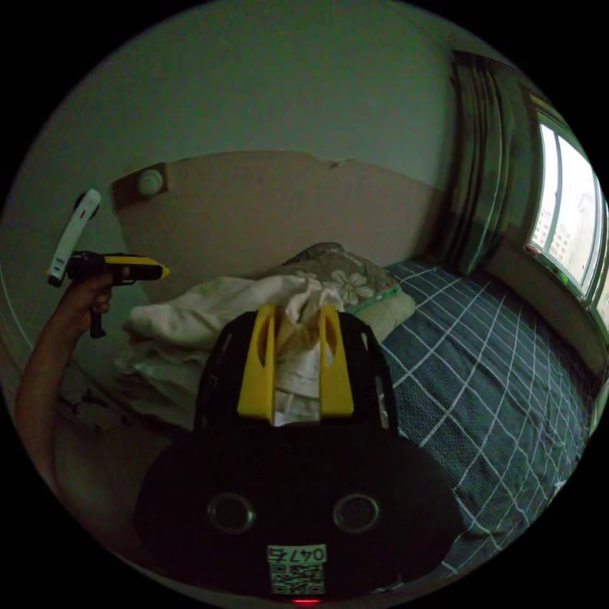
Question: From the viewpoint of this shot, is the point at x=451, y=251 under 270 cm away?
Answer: Yes

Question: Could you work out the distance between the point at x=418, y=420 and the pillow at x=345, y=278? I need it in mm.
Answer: Approximately 470 mm

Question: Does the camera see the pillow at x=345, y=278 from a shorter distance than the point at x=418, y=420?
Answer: No

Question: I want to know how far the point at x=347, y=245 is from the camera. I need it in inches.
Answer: Approximately 33.5 in

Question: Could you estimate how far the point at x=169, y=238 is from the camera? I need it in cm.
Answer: Approximately 44.8 cm

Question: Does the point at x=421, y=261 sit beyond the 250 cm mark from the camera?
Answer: No

